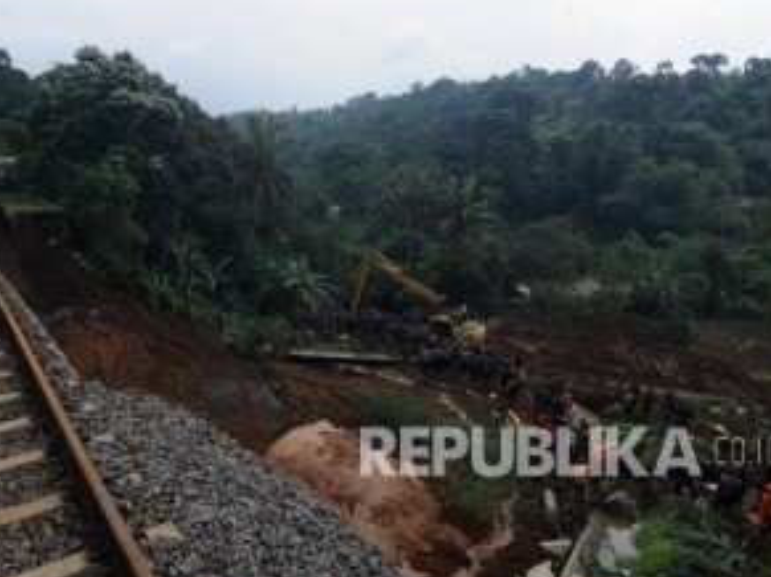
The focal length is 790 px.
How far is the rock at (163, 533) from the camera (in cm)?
475.4
